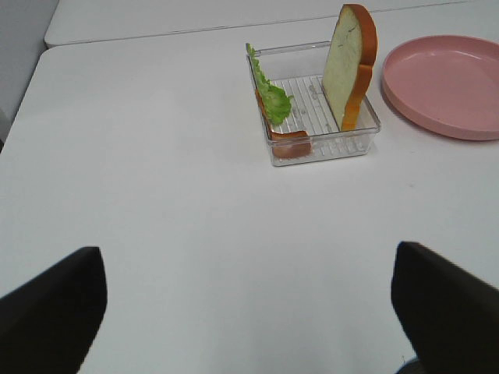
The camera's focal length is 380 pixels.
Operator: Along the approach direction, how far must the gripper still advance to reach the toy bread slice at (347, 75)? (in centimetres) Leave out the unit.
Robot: 37.6
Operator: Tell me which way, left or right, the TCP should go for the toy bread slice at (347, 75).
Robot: right
